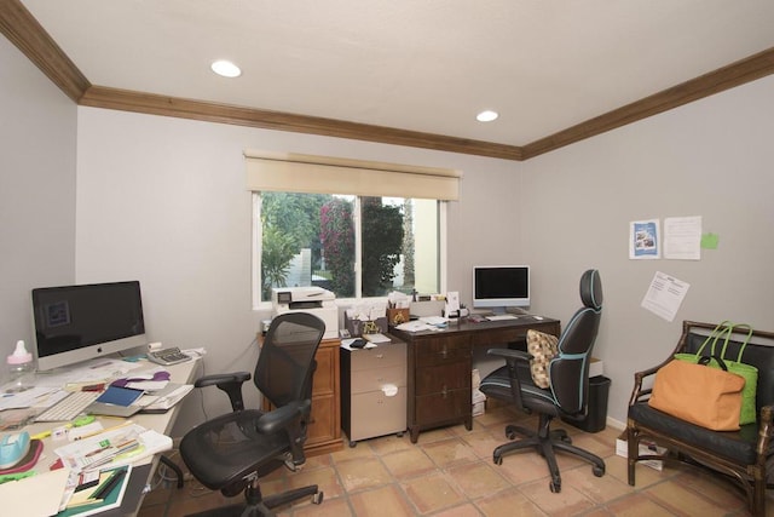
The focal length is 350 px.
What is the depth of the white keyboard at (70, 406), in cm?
144.6
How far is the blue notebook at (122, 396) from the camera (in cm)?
154.4
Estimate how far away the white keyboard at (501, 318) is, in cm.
334.3
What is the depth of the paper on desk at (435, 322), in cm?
314.8
